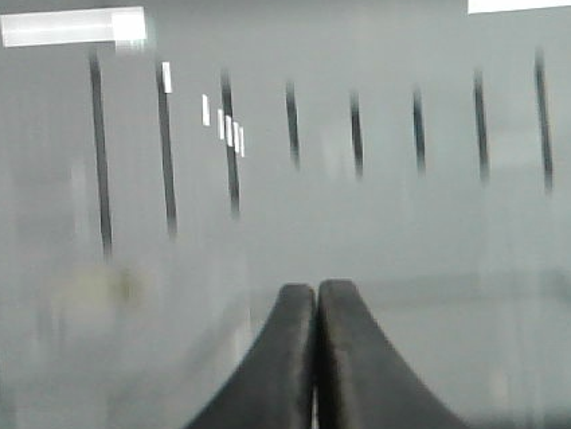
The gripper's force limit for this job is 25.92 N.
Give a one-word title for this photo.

Slots

Can you measure the slotted back wall at (x=438, y=136) to the spot at (x=251, y=231)? Report lengths in metres. Leave out the unit.

0.354

How far away does the slotted back wall at (x=438, y=136) sit from the point where this was shot? Report lengths in metres. Leave out the unit.

1.108

Depth of the spot at (x=238, y=149) from the viewer? Report lengths in metres. Leave out the unit.

1.043

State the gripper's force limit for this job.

The force limit is 25.92 N.

What is the range offset of the spot at (x=251, y=231) behind the spot at (x=399, y=420)? Report lengths in metres. Leave out the unit.

1.036

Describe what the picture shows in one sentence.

A blurry view past dark gripper fingers shows a pale grey surface with a row of dark vertical slots and a few bright white patches.

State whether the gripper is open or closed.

Closed, or nearly so

